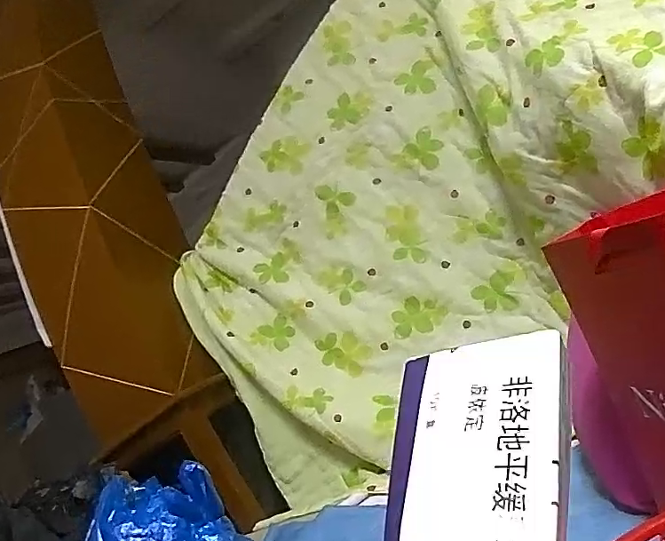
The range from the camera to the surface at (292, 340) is 1.36 metres.
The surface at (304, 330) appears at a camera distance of 1.35 metres.
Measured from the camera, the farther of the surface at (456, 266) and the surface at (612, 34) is the surface at (456, 266).
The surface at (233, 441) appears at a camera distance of 1.38 metres.
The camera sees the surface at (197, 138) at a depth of 4.11 metres.
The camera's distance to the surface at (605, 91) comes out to 0.70 metres.
